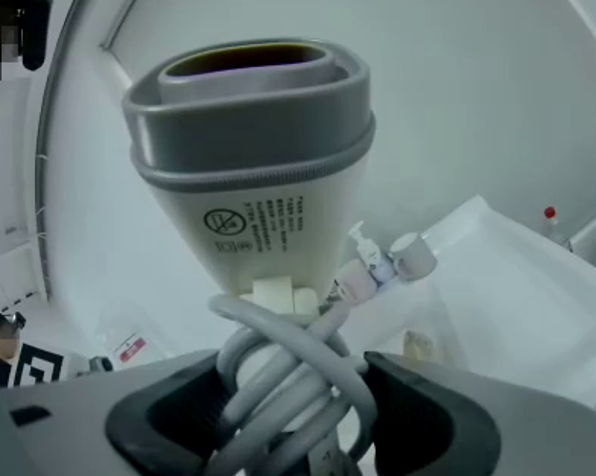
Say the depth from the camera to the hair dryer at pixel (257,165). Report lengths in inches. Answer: About 2.5 in from the camera.
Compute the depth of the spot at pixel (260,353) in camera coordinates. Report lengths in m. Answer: Estimated at 0.088 m.
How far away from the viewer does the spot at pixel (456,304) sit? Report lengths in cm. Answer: Its depth is about 35.4 cm.
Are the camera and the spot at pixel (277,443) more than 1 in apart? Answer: yes
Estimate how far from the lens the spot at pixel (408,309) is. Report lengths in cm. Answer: Estimated at 52.4 cm.
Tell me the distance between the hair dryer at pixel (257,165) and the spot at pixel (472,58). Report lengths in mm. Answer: Just about 852 mm.
